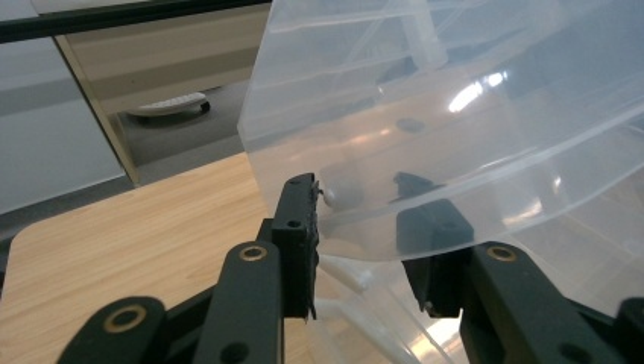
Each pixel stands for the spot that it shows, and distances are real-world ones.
The segment joining point (81,219) and point (17,72) has a length of 95.5 cm.
Checking point (81,219) against point (52,299), the one with less depth is point (52,299).
Relative to the camera, point (231,147) sits at a depth of 158.1 cm.
